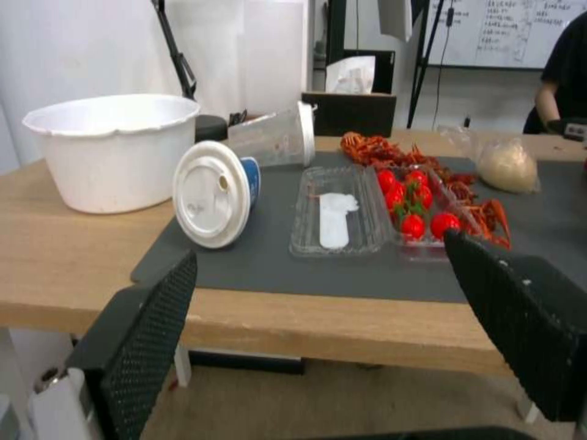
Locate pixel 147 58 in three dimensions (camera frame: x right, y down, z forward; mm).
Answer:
(-407, -349, 837)

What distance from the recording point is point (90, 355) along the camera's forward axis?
0.071m

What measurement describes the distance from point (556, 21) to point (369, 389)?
262.2cm

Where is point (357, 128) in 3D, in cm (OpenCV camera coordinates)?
(16.2, -17.8, 74.7)

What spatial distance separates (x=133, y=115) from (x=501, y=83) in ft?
10.078

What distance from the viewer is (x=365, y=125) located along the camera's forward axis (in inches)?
29.29

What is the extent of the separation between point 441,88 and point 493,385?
2.105 meters

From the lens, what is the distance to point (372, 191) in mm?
406

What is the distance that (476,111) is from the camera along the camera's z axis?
2.716 meters

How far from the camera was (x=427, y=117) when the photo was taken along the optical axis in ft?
9.081

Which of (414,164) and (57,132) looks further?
(414,164)

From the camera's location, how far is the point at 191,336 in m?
0.264

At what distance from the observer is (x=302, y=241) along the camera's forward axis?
1.166 feet

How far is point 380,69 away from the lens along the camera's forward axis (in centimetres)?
258.3

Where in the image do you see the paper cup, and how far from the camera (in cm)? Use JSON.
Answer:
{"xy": [214, 192], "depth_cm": 32.2}

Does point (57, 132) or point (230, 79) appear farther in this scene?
point (230, 79)

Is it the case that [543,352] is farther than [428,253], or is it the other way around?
[428,253]

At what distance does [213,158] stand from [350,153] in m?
0.345
